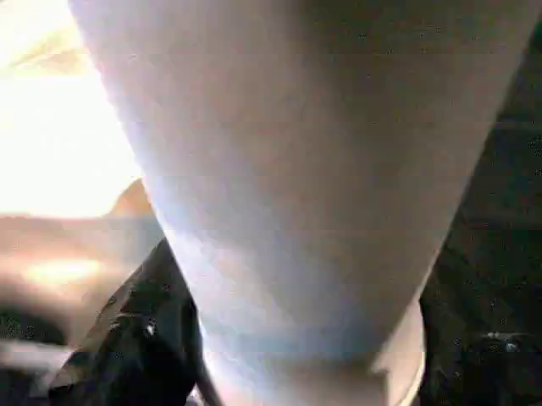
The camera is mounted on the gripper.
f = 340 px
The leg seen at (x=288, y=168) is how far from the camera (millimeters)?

44 mm

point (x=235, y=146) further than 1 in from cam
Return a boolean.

true

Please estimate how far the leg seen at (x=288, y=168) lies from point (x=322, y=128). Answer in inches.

0.3 in

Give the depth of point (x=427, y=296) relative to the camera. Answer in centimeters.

7.5 cm

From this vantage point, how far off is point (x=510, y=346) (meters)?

0.060 m

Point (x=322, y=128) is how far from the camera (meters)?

0.040 m

